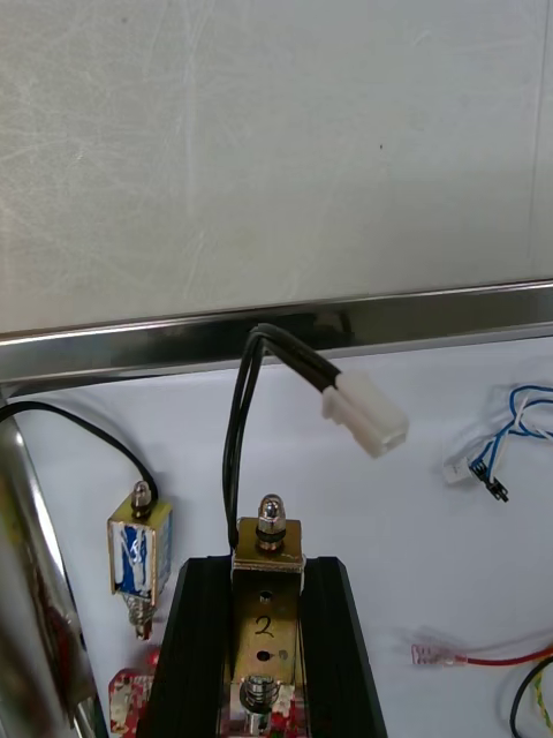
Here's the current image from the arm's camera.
what is distance of the spot at pixel (304, 309) to the camera
Measure in millimetres.
approximately 103 mm
does the tray at (381, 319) exceed 44 mm in distance from the camera
Reply YES or NO.
YES
Say the depth of the spot at pixel (372, 635). Measure in millimetres.
approximately 172 mm
How far away does the spot at pixel (350, 53) sit from the point where this was shot? Measure in millimetres.
approximately 118 mm
Would you say the spot at pixel (310, 97) or the spot at pixel (334, 499) is farther from the camera?
the spot at pixel (334, 499)
how far away is the spot at pixel (472, 205) from the camera in this shot
Measure in millimetres.
approximately 132 mm
